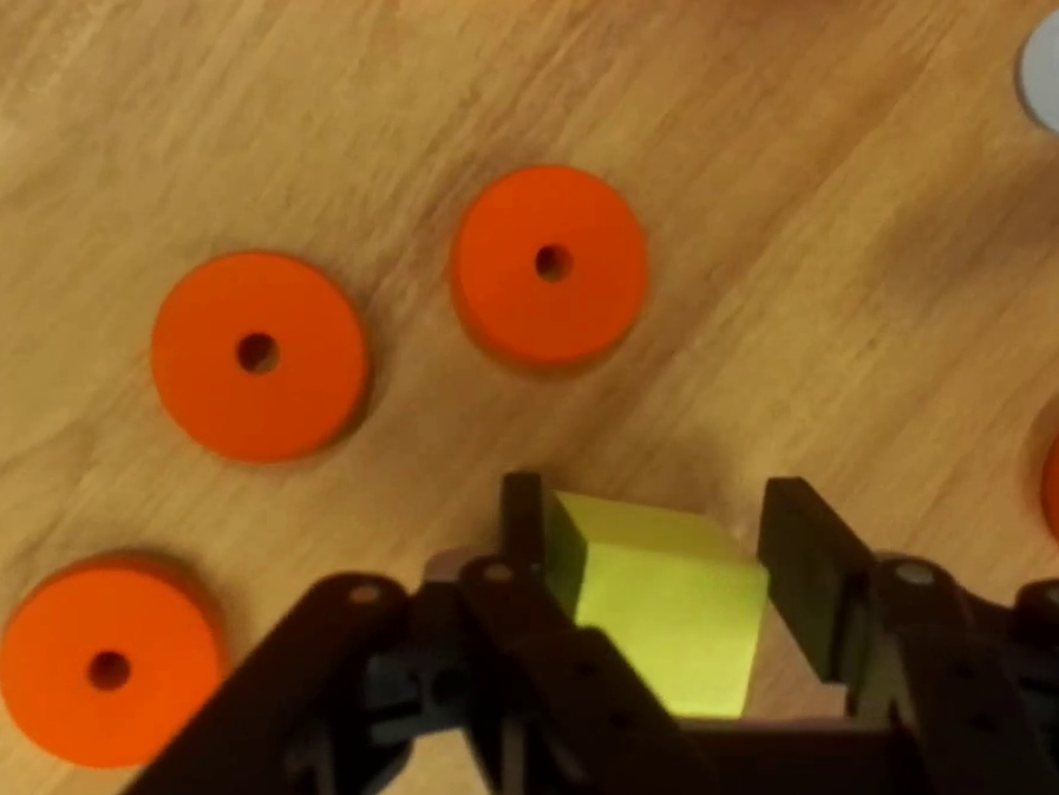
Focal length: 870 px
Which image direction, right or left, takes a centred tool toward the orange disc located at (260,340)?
Left.

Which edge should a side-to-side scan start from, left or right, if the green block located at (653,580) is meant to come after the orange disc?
Left.

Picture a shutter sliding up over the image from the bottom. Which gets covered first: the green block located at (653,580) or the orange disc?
The green block.

